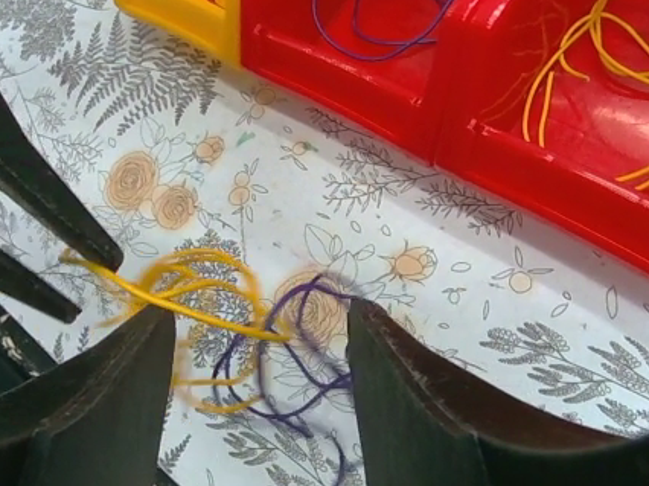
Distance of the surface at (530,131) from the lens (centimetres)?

27.5 cm.

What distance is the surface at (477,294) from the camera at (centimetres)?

26.9 cm.

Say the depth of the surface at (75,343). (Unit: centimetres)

33.9 cm.

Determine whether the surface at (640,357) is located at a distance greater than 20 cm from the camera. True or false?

True.

